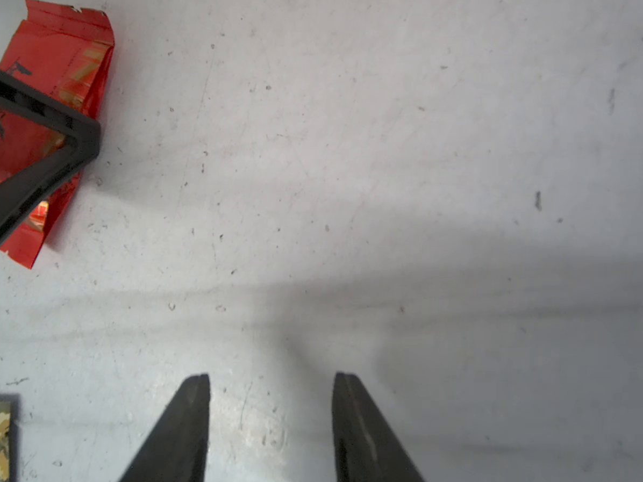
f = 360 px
Is the red packet at (56, 58) in the direction the gripper goes when it moves left in the camera image?
yes
If a marble started at the red packet at (56, 58) and rolled straight toward the right edge of the photo, would it cross the photo's centre line?
yes
